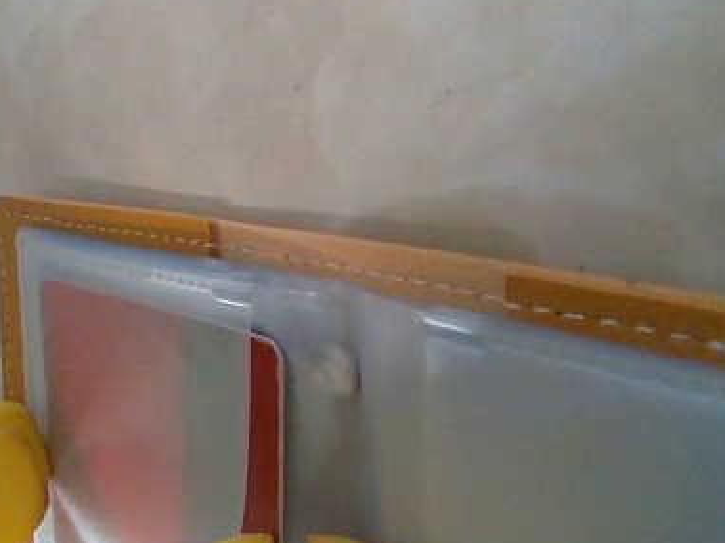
**Question:** Check whether the surface at (461, 293) lies at a greater depth than the surface at (132, 203).
**Answer:** No

**Question:** Tell me if the surface at (48, 215) is farther away than the surface at (588, 234).
**Answer:** Yes

**Question:** Is it the surface at (477, 381) or the surface at (71, 339) that's farther from the camera?
**Answer:** surface at (71, 339)

**Question:** From the surface at (588, 234), how far is the surface at (48, 215) (cm)? Leave out the unit.
**Answer:** 9.2

